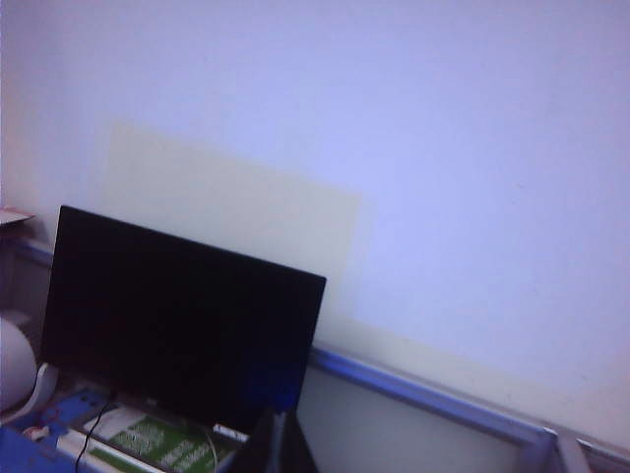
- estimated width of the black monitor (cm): 30.7
